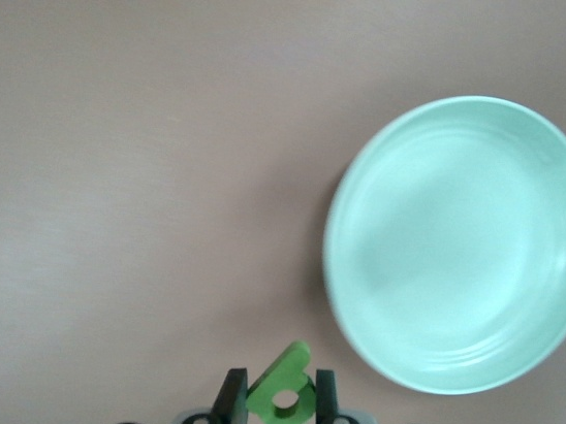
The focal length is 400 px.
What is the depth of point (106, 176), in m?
0.24
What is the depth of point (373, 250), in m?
0.27
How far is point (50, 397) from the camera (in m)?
0.26
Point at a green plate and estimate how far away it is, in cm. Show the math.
Location: (462, 255)
Endpoints: (463, 97), (463, 392)
Span in pixels = 392 − 97 = 295 px
Real span ≈ 19.9 cm
Depth = focal length × real span ÷ span in pixels = 400 × 19.9 ÷ 295 = 27.0 cm
